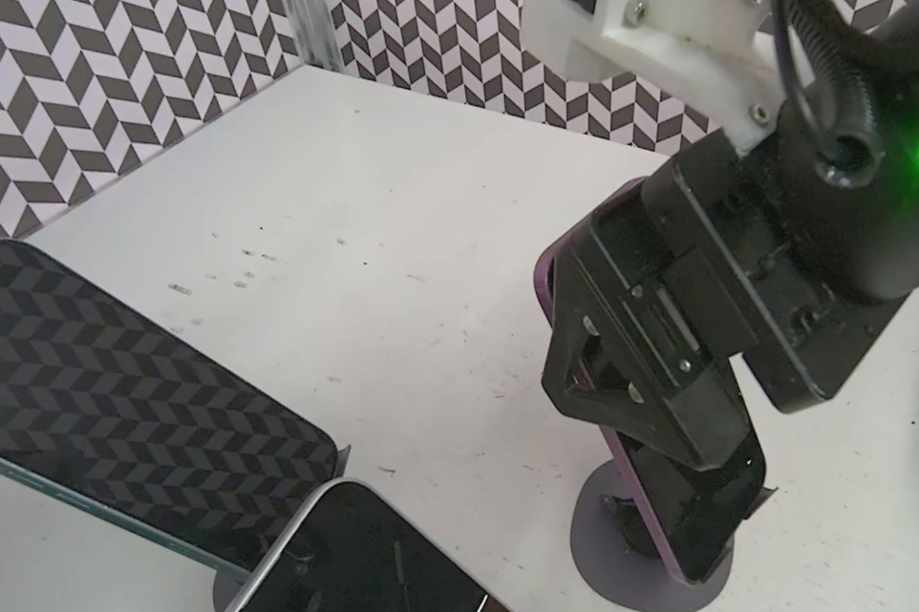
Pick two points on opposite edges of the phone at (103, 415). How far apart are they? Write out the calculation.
True size ≈ 6.6 cm
Edges: (54, 494), (159, 327)
Size in the image = √((159 - 54)² + (494 - 327)²) = 197 px
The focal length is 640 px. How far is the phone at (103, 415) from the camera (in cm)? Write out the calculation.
Distance = focal length × true size / size in the image = 640 × 6.6 / 197 = 21.4 cm
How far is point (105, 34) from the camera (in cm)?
54.8
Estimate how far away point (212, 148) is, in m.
0.586
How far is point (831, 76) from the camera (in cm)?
13.9
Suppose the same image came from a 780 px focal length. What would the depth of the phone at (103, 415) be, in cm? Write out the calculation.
Distance = focal length × true size / size in the image = 780 × 6.6 / 197 = 26.1 cm
